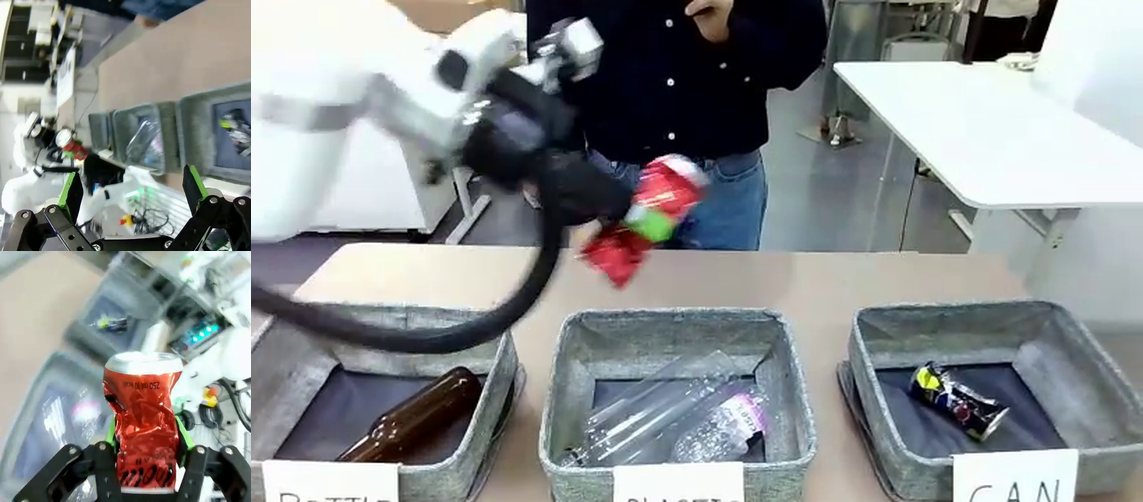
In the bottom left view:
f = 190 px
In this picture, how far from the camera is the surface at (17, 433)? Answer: 326 mm
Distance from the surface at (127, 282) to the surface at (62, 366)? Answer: 307 mm
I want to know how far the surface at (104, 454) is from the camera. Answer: 101 mm
